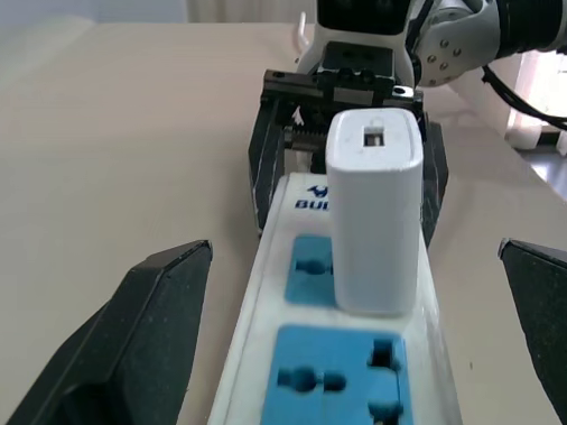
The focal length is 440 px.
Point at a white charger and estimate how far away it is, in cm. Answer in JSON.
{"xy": [374, 147], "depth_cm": 10.9}
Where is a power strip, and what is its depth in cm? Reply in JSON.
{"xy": [334, 397], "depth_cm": 10.5}
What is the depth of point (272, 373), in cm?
11.1
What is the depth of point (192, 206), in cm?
23.1
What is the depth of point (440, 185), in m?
0.18
